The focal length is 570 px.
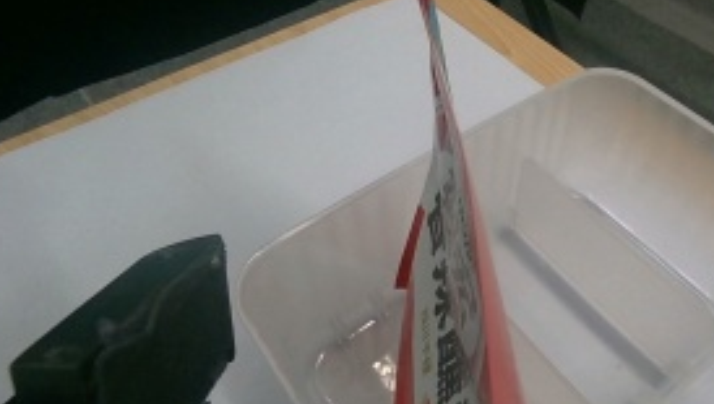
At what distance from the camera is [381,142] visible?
39.8 cm

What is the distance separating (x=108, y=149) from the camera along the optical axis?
411mm

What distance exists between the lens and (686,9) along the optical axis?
152.3 centimetres

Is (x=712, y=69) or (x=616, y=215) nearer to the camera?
(x=616, y=215)

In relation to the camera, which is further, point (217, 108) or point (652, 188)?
point (217, 108)

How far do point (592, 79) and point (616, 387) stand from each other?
0.163 metres

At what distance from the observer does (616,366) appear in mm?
279

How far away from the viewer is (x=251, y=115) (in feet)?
1.387

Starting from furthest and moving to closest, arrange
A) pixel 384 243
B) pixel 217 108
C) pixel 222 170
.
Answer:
1. pixel 217 108
2. pixel 222 170
3. pixel 384 243

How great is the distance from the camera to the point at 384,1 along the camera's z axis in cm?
50.7

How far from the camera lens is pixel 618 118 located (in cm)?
30.2

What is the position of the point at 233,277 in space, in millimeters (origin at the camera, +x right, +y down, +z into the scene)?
(-70, 44, 337)

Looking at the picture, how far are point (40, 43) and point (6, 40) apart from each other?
1.85 inches

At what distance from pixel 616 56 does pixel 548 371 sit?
146.5cm

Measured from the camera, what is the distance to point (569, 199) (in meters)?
0.283

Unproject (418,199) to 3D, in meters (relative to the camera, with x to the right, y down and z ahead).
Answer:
(0.031, -0.001, 0.276)

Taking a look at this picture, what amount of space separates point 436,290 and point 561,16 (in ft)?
5.192
